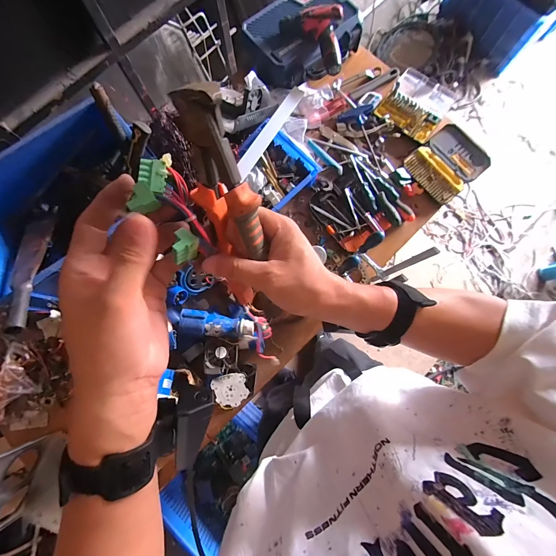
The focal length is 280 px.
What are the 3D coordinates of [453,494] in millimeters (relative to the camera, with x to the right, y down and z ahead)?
(132, 162, 213)

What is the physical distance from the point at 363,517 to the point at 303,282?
0.738 ft

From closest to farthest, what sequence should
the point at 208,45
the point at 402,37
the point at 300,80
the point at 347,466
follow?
the point at 347,466
the point at 300,80
the point at 208,45
the point at 402,37

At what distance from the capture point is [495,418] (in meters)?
0.268

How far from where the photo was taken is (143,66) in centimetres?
108.5

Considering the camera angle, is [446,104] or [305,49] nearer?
[305,49]

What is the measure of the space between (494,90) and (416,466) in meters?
2.696

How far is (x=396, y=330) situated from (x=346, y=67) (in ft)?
3.515

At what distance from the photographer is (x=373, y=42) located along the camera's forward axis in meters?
1.889

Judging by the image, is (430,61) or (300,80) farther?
(430,61)

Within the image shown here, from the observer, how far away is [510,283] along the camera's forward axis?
5.331ft

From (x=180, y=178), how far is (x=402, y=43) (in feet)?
8.658

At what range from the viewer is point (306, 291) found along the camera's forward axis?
230 millimetres

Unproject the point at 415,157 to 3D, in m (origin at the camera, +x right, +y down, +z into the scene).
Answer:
(0.433, -0.380, 0.892)

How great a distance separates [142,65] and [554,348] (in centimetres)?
142.4

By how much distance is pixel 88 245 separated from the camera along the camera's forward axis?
0.197 m

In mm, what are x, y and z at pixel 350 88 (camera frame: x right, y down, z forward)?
(243, -637, 955)

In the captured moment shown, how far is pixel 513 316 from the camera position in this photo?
287 millimetres

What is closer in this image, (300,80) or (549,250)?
(300,80)

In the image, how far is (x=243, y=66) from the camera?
112.2 cm

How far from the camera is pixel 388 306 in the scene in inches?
10.33

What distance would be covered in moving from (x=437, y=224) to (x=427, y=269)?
0.315 m

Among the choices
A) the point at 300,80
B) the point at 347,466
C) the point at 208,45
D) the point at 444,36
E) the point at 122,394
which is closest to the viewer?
the point at 122,394
